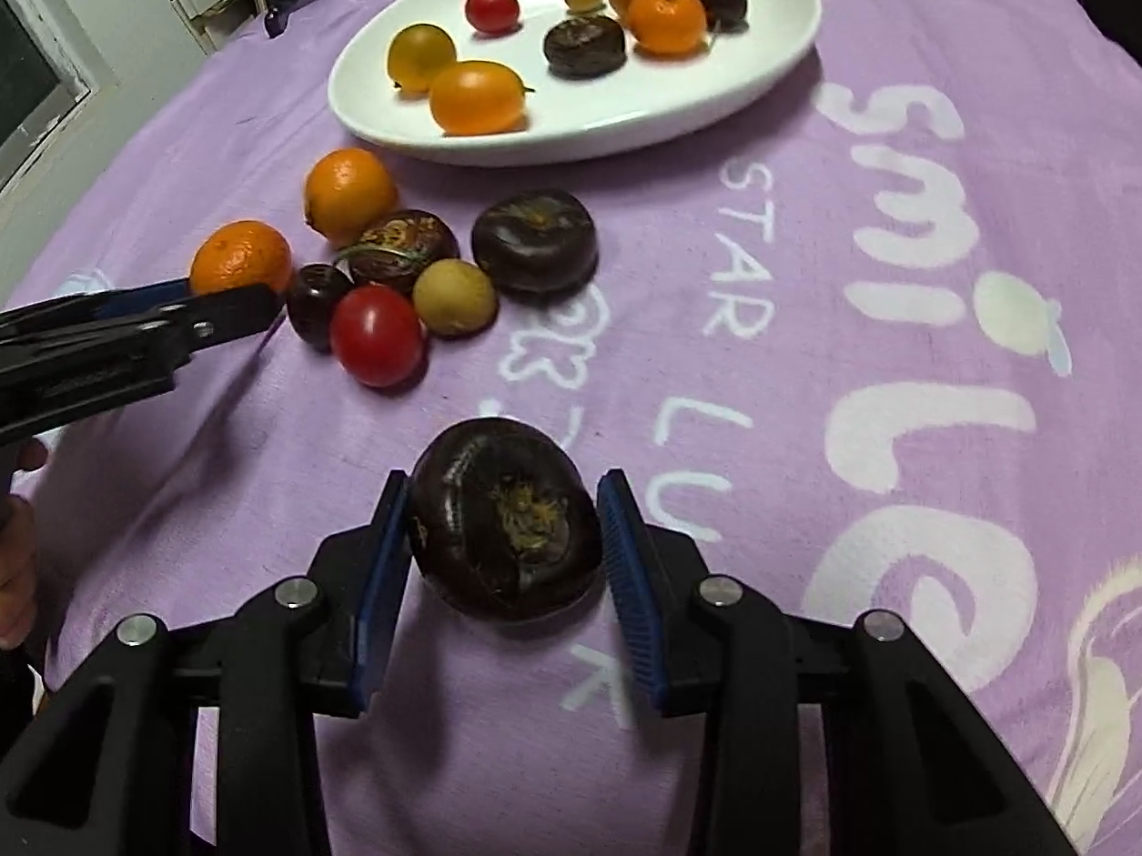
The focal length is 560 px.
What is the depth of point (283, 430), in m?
0.180
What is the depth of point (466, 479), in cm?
10.7
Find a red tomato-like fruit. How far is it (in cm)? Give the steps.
Pixel: (374, 323)
Edge pixels: (339, 361), (415, 310)
Apparent size = √((415 − 339)² + (361 − 310)²) = 92 px
Actual size ≈ 2.9 cm
Distance = focal length × actual size ÷ apparent size = 560 × 2.9 ÷ 92 = 17.7 cm
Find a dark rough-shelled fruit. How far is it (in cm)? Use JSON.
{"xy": [500, 512], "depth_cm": 10.6}
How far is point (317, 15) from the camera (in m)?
0.490
